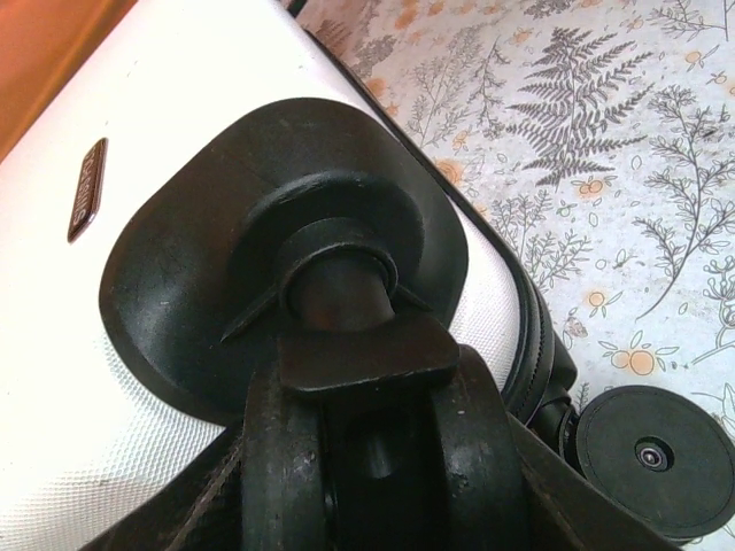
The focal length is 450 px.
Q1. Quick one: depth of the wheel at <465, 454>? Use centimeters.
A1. about 6.5cm

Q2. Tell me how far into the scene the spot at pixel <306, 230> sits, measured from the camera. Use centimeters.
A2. about 9.6cm

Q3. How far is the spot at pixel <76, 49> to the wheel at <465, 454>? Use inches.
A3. about 28.4in

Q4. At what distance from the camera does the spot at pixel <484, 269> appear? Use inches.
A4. about 5.6in

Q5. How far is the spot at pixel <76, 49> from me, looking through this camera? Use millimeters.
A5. about 578mm

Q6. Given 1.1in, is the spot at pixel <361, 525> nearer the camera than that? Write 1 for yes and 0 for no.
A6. 0

